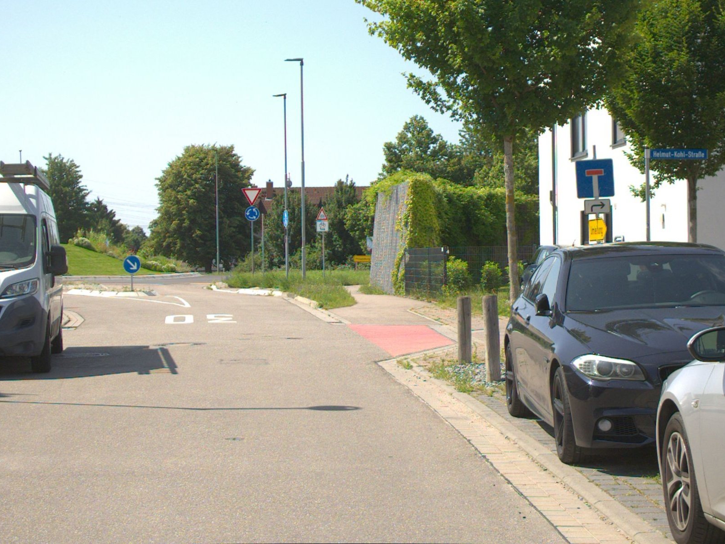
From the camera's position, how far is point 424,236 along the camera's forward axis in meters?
49.7

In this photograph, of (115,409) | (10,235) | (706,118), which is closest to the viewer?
(115,409)

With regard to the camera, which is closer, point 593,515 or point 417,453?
point 593,515

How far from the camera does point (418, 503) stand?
9.21m

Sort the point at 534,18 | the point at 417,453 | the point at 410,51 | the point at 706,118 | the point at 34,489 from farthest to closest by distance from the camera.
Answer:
the point at 706,118 → the point at 410,51 → the point at 534,18 → the point at 417,453 → the point at 34,489

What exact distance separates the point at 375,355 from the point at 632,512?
1332 cm

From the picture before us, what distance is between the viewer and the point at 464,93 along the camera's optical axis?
717 inches

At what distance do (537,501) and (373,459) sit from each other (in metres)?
2.02

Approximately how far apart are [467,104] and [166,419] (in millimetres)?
6229

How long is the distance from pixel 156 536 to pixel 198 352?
1383 cm

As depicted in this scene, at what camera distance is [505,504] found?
9181 mm

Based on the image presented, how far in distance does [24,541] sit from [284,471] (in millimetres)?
2662

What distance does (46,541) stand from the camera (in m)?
8.06

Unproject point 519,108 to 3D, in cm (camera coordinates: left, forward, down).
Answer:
(-174, 1726, -180)

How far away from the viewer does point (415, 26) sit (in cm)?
1735

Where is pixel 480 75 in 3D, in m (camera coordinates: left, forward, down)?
(-1.29, 17.01, -2.13)

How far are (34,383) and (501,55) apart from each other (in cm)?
634

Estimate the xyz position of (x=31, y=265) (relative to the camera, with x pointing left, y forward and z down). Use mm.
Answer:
(4026, 18857, -76)

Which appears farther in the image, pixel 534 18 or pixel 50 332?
pixel 50 332

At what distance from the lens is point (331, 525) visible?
846 cm

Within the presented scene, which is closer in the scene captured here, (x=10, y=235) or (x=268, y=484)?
(x=268, y=484)

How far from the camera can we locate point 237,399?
15.4 meters

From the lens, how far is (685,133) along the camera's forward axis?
2436 centimetres
